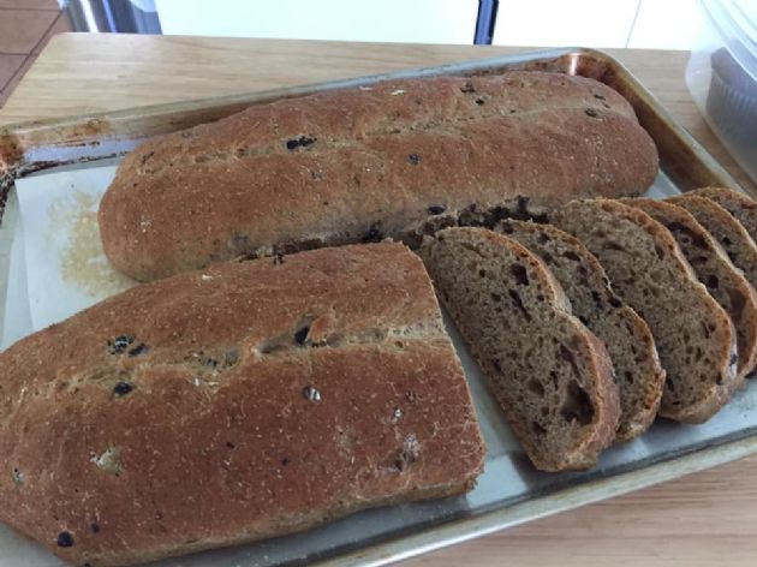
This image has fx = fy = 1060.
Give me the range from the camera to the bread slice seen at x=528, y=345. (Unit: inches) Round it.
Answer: 20 in, roughly.
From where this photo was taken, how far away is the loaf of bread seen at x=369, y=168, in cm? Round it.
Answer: The loaf of bread seen at x=369, y=168 sits about 57 cm away.
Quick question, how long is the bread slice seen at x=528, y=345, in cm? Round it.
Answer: Around 13 cm, longest side.
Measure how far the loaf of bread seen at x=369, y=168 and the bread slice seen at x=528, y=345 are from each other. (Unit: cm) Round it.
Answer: My estimate is 13 cm.
